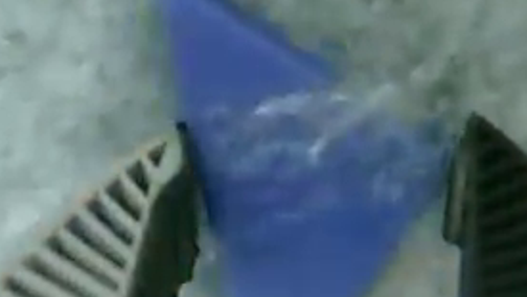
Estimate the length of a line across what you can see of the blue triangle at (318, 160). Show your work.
True span ≈ 3.1 cm
Opposite edges: (204, 189), (423, 135)
Span in the image = sqrt((423 - 204)^2 + (189 - 135)^2) = 226 px
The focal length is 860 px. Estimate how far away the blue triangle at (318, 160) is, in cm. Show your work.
Depth = focal length * true span / span in the image = 860 * 3.1 / 226 = 11.8 cm
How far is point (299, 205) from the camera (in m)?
0.117
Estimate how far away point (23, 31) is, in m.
0.112
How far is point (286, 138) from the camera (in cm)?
11.5
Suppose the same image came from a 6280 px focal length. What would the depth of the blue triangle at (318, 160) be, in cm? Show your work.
Depth = focal length * true span / span in the image = 6280 * 3.1 / 226 = 86.1 cm
